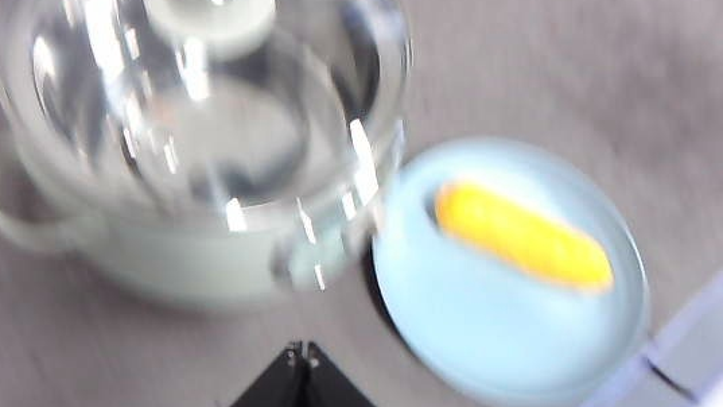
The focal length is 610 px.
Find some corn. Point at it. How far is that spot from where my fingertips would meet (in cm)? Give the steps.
Where the fingertips would meet: pixel (301, 362), depth ≈ 13.3 cm
Corn: pixel (544, 248), depth ≈ 43.1 cm
Ahead = object depth - fingertip depth = 43.1 - 13.3 = 29.8 cm
Right of the fingertips ≈ 17.0 cm
Down from the fingertips ≈ -2.0 cm
Distance = sqrt(ahead^2 + right^2 + down^2) = sqrt(29.8^2 + 17.0^2 + (-2.0)^2) = 34.4 cm
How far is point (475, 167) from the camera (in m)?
0.484
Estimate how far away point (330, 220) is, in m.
0.343
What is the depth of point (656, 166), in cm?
51.4
